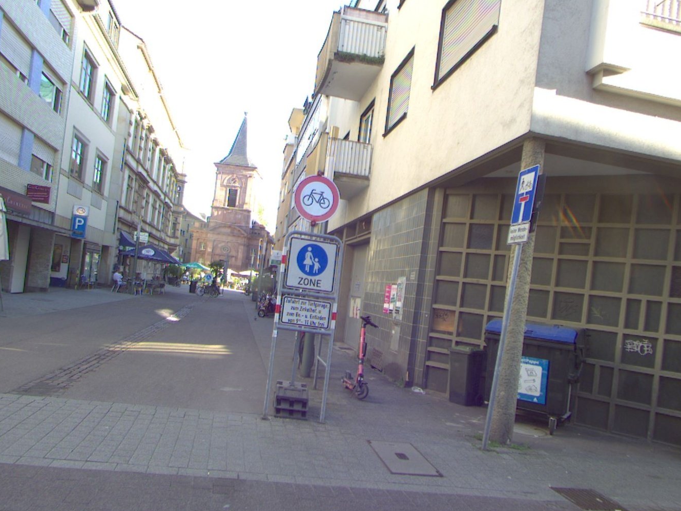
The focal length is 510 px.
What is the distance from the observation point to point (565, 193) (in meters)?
8.26

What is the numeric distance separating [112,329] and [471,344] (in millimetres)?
8916

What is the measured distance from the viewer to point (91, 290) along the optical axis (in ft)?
92.8

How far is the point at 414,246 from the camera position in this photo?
9.81 metres

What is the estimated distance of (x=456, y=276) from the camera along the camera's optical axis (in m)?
9.14

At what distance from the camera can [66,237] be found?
77.4 feet

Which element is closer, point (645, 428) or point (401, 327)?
point (645, 428)

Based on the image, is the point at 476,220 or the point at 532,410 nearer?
the point at 532,410

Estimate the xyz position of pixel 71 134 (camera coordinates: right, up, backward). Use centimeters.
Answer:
(-1226, 529, -2285)

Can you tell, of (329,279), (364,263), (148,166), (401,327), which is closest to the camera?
(329,279)

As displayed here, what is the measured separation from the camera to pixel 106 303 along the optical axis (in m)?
21.2

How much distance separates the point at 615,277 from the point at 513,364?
2812mm

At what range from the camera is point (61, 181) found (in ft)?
72.9

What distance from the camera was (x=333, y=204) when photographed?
6.49 metres

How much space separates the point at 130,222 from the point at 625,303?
35.5 metres

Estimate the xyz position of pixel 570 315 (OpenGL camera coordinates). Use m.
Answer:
(3.60, -0.92, -8.07)

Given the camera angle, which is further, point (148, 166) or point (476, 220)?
point (148, 166)

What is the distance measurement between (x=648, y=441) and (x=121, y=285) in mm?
27632

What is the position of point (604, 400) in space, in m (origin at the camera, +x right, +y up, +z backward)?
(3.92, -2.07, -7.58)

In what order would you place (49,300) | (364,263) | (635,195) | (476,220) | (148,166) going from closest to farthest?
(635,195)
(476,220)
(364,263)
(49,300)
(148,166)

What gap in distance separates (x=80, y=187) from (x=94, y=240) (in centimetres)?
419

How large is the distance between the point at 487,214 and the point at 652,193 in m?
2.40

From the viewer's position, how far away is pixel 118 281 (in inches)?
1127
